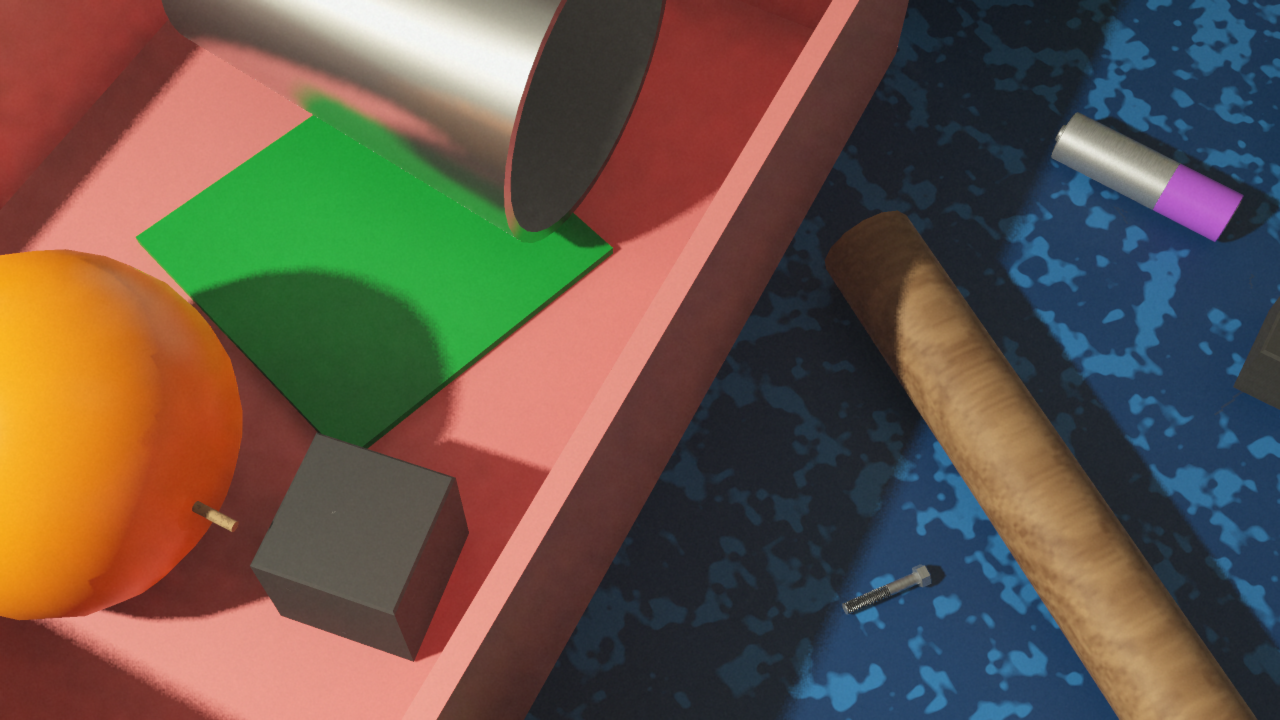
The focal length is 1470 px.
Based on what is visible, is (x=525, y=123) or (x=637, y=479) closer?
(x=637, y=479)

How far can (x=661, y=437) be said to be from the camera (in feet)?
1.141

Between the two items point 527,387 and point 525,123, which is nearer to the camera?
point 527,387

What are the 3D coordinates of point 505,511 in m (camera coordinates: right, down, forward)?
(-0.033, 0.037, 0.360)

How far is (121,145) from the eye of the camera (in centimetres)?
41.2

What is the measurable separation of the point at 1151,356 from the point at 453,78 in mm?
194

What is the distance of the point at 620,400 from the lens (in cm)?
29.4

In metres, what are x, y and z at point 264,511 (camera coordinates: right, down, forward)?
(-0.092, 0.037, 0.359)

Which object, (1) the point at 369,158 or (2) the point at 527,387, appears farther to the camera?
(1) the point at 369,158

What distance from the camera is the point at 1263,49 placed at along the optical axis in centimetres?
43.6

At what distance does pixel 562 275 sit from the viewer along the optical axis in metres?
0.389

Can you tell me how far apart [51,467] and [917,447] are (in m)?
0.204

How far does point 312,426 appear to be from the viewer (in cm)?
37.0

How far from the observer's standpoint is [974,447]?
350 mm

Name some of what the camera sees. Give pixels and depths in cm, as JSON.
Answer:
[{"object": "bolt", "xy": [890, 589], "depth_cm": 35.0}, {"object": "cube", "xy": [363, 546], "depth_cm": 31.9}]

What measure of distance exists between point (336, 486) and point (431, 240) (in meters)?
0.092

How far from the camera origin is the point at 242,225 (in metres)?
0.396

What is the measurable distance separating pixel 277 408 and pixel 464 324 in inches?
2.04
